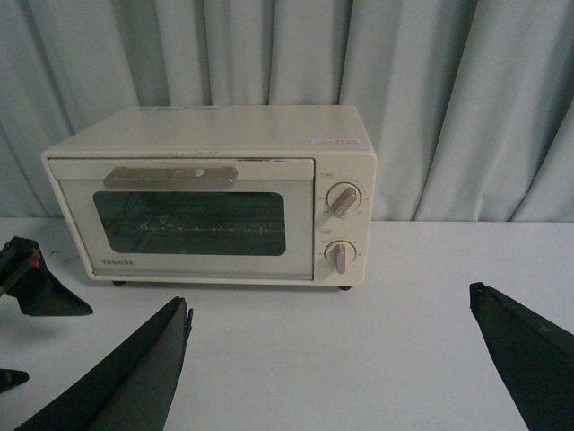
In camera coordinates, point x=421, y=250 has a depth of 56.0 cm.
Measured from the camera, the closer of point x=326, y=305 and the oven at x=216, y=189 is the oven at x=216, y=189.
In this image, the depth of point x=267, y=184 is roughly 38.0 cm.
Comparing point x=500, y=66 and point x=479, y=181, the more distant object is point x=479, y=181.
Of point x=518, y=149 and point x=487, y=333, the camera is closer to point x=487, y=333.
